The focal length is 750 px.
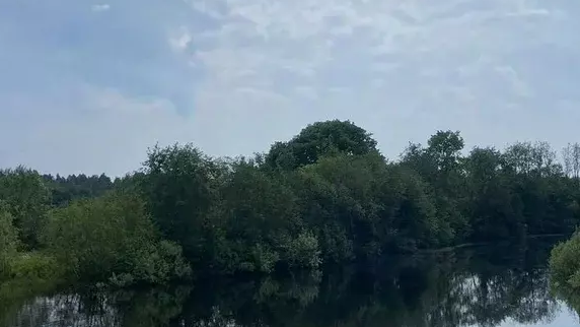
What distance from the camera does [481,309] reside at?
40115 mm

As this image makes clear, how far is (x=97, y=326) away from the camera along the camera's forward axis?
36810mm

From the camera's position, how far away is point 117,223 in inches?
2205

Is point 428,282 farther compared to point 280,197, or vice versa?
point 280,197

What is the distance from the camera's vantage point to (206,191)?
61.5 m

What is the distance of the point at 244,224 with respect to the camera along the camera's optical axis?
63.9 meters

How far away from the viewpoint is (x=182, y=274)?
5844 centimetres

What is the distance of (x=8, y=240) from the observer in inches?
2082

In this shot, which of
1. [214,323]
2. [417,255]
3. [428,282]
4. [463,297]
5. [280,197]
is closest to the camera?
[214,323]

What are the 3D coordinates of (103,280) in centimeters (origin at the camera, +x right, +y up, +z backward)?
(-1305, -826, -5427)

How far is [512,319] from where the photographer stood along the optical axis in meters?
36.2

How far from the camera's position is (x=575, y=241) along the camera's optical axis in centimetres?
4718

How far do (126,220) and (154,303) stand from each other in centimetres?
1220

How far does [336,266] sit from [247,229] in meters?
11.2

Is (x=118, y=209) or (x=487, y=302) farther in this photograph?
(x=118, y=209)

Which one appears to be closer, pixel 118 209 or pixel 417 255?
pixel 118 209

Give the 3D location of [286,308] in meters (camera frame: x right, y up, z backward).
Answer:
(-0.17, -8.29, -43.24)

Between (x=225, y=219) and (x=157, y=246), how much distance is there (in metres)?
6.94

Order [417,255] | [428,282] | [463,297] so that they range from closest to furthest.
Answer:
[463,297]
[428,282]
[417,255]

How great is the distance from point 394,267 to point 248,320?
3167 centimetres

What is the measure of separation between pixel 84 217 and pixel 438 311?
2776cm

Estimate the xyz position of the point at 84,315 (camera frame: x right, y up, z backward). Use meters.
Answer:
(-10.86, -8.06, -41.01)

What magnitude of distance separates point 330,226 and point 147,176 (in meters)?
19.5
